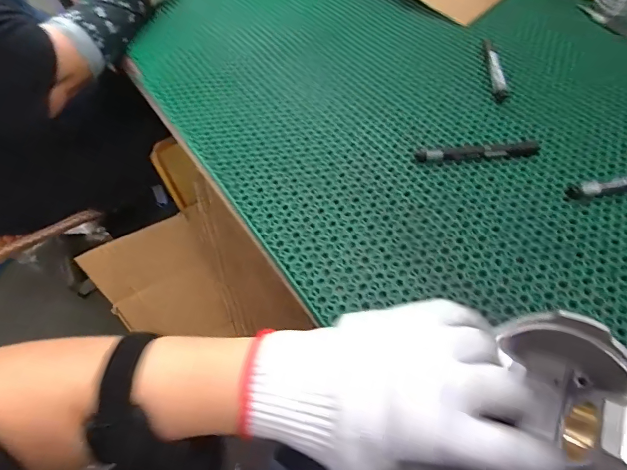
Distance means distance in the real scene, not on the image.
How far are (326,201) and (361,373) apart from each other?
0.925 ft

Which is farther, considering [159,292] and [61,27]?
[159,292]

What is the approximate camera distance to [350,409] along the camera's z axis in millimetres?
193

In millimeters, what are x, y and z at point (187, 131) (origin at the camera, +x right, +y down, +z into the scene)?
(-173, -142, 541)

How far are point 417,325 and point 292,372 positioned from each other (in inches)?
2.86

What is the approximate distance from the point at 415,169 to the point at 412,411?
1.107ft

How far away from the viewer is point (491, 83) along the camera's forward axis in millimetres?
535

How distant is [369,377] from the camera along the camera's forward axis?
0.197 m

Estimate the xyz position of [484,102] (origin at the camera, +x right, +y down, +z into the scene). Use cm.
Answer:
(23.3, -18.1, 52.5)

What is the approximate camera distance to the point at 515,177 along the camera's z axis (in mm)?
451

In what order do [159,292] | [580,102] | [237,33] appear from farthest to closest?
1. [159,292]
2. [237,33]
3. [580,102]

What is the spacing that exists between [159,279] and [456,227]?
75.2 cm

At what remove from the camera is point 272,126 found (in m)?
0.536

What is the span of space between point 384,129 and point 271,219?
0.198 meters

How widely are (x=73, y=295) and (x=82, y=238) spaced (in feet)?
0.560

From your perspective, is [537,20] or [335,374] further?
[537,20]

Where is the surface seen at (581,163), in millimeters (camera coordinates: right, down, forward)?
(318, -85, 453)

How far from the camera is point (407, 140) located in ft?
1.636

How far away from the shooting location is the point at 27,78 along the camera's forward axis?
722 mm

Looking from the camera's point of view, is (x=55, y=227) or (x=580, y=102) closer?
(x=580, y=102)

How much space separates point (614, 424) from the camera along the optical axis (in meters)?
0.234

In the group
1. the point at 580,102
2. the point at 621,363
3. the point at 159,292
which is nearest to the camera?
the point at 621,363

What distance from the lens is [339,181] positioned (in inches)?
18.59
